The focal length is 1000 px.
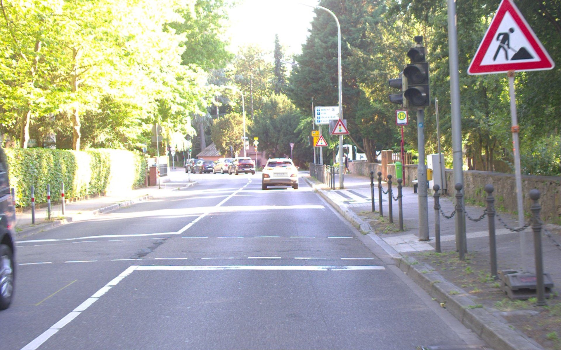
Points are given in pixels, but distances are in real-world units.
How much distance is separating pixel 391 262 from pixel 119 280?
174 inches

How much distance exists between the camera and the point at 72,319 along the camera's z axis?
9708 millimetres

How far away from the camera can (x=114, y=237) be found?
20758 mm

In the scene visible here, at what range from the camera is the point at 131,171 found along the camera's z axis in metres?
48.7

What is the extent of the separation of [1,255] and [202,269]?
177 inches

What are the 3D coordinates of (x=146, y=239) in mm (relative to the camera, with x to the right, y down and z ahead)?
(-2596, 1339, 19667)

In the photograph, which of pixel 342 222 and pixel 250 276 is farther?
pixel 342 222

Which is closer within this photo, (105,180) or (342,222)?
(342,222)

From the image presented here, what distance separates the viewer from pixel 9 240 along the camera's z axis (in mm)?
10371

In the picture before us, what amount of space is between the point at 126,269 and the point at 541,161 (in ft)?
79.5

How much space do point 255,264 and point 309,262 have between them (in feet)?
2.74

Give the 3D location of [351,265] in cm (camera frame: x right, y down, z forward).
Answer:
(107, 138, 1472)

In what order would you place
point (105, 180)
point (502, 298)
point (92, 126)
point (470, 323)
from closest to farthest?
point (470, 323)
point (502, 298)
point (105, 180)
point (92, 126)

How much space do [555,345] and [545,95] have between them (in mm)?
18015

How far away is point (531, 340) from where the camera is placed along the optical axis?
7.97 meters

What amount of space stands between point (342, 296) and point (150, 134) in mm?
57368

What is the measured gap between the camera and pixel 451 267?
13.1m

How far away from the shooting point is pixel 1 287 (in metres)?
10.2

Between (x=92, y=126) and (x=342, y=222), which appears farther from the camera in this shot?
(x=92, y=126)

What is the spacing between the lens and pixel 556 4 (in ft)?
78.2

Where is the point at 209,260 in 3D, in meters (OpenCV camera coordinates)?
(-1.06, 1.35, 15.36)

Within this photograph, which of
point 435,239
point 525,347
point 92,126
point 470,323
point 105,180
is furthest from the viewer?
point 92,126

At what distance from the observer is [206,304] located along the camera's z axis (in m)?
10.7
